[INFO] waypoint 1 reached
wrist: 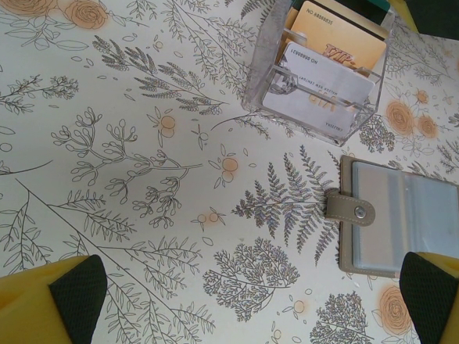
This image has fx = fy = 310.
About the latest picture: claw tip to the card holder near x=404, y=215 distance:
9.6 inches
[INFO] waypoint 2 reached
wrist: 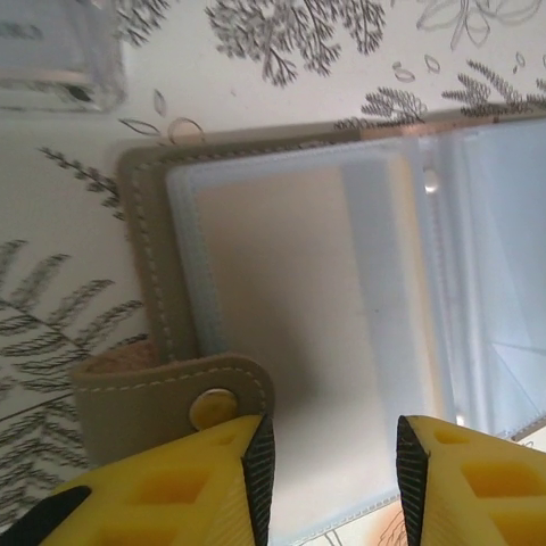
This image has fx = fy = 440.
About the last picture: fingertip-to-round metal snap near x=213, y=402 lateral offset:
Left: 1.0 inches
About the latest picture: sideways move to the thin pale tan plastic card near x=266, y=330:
Left: 0.6 inches
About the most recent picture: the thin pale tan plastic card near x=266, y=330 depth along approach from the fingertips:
0.6 inches
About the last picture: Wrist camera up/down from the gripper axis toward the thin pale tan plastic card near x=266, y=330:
Up
